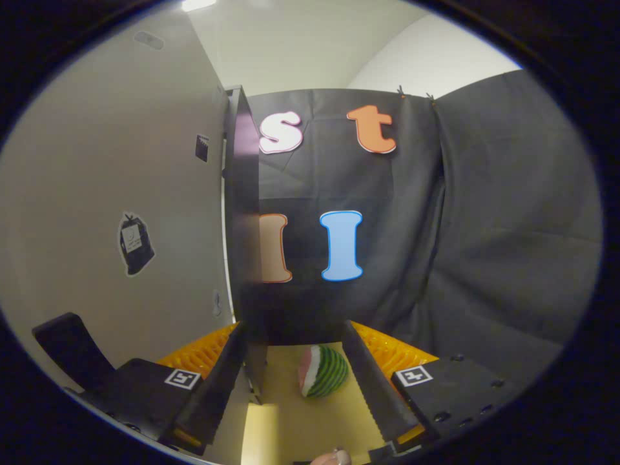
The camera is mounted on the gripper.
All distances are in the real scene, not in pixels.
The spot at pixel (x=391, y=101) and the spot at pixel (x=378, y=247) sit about 75.5 cm from each other.
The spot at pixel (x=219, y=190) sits 31.7 cm from the camera.
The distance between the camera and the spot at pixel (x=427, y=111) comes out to 69.5 cm.
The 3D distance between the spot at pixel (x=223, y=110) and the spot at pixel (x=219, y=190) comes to 17.8 cm.
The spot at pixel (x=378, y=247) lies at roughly 80.7 cm from the camera.
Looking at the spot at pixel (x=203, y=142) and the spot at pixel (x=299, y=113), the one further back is the spot at pixel (x=299, y=113).
